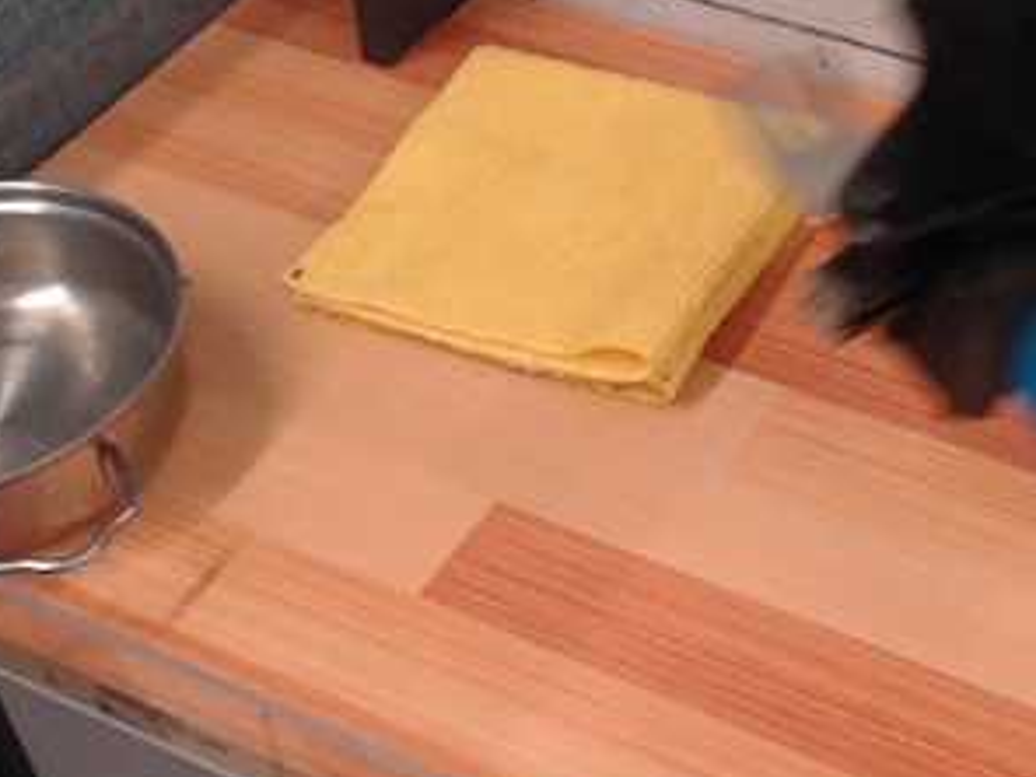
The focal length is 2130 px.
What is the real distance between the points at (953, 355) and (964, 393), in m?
0.014
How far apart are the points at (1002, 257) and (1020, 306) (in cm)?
2.0
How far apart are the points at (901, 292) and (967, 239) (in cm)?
1.4
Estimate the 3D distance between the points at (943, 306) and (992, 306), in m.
0.026
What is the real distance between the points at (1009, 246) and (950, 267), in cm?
1.4
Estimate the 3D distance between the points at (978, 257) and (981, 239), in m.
0.004
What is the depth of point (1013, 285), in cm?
36.0
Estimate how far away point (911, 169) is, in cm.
33.8
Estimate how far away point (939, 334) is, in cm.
39.0
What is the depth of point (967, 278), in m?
0.360
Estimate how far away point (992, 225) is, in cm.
35.3
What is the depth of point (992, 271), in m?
0.354
